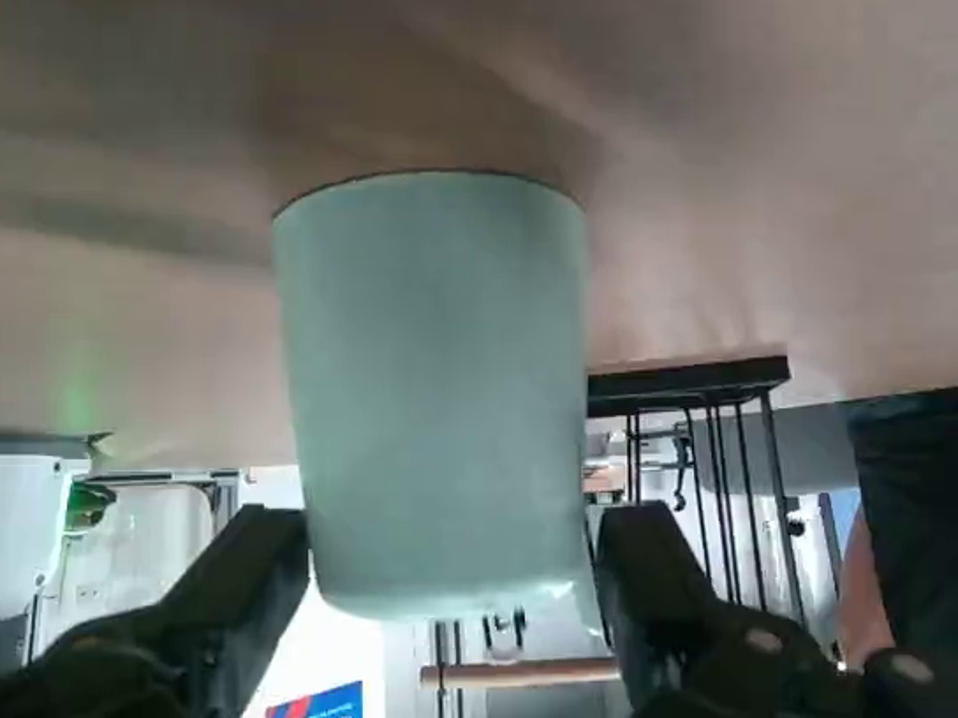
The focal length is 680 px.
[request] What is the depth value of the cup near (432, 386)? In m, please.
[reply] ~0.126 m.
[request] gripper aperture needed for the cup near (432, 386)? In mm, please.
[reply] ~61 mm.
